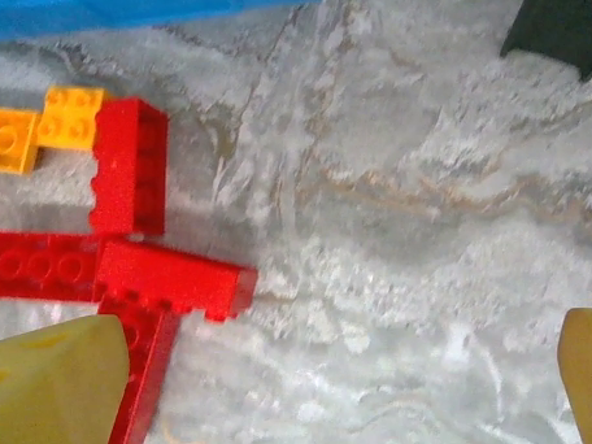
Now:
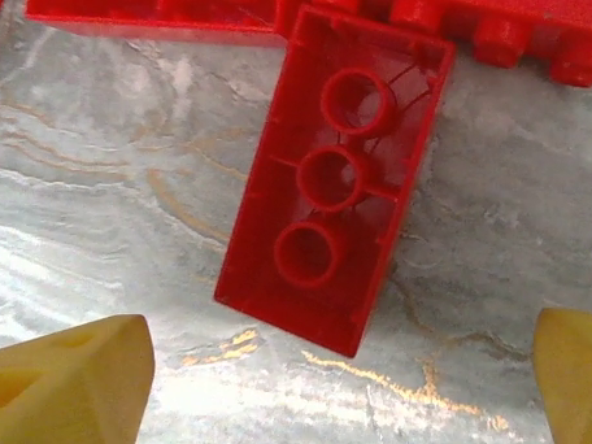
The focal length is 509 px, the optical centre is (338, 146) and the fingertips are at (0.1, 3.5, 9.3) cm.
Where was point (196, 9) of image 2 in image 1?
[58, 290]
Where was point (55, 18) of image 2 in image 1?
out of view
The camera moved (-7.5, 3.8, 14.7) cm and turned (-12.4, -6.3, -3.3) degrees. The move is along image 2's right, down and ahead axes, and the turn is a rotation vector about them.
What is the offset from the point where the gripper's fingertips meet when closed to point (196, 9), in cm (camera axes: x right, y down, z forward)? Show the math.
In image 1: (58, 290)
Lens distortion: small
With the camera's turn undone = (58, 290) rotated by (12.4, 6.3, 3.3) degrees = (131, 159)
Disparity in y = 159 − 9 = 150 px
Pixels from centre = 159 − 146 = 13 px
Depth = (focal length × move down − pixels from centre × move ahead) ÷ disparity = (509 × 3.8 − 13 × 14.7) ÷ 150 = (1934.2 − 191.1) ÷ 150 = 1743.1 ÷ 150 = 11.6 cm
Right of the camera = (x − centre x) × depth ÷ focal length = (196 − 338) × 11.6 ÷ 509 = -3.2 cm
Down from the camera = (y − centre y) × depth ÷ focal length = (9 − 146) × 11.6 ÷ 509 = -3.1 cm
Offset = (right, down, depth) − fingertips = (-3.2, -3.1, 11.6) − (0.1, 3.5, 9.3) = (-3.3, -6.6, 2.3) cm
Between the fingers? no
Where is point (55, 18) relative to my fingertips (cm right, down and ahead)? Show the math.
In image 1: out of view, so can't triangulate
Depth by eye ≈ 11.5 cm
Right of the camera = (x − centre x) × depth ÷ focal length = (55 − 338) × 11.5 ÷ 509 = -6.4 cm
Down from the camera = (y − centre y) × depth ÷ focal length = (18 − 146) × 11.5 ÷ 509 = -2.9 cm
Offset = (right, down, depth) − fingertips = (-6.4, -2.9, 11.5) − (0.1, 3.5, 9.3) = (-6.5, -6.4, 2.2) cm
Between the fingers? no
